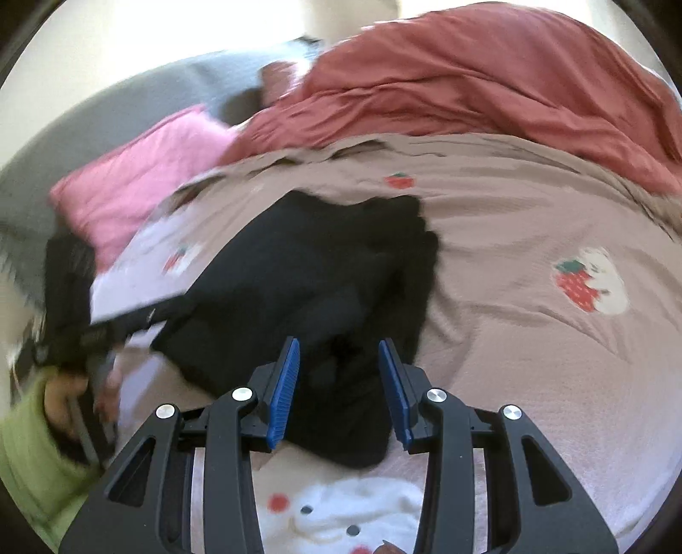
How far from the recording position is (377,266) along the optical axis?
19.3 centimetres

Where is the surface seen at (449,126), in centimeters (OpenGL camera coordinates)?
(24.1, 33.5, -46.3)

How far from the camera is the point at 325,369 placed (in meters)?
0.154

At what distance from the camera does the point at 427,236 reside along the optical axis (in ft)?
0.768

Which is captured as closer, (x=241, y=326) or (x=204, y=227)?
(x=241, y=326)

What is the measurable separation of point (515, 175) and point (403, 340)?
338mm

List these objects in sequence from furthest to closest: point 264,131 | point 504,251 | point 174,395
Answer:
point 264,131 → point 504,251 → point 174,395

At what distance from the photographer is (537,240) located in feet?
0.733

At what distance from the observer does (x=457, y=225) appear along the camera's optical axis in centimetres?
27.9

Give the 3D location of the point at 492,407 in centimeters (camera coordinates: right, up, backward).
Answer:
(9.9, -8.2, -13.4)

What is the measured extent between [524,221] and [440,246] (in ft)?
0.393

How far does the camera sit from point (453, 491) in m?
0.039

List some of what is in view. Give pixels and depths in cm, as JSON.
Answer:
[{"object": "black garment", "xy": [315, 272], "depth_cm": 19.8}]

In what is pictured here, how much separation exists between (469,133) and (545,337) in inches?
16.42

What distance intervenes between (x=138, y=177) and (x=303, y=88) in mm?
590

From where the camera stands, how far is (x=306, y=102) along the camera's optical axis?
0.571 m

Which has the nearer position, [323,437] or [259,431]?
[259,431]

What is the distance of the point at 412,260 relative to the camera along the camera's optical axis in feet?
0.697
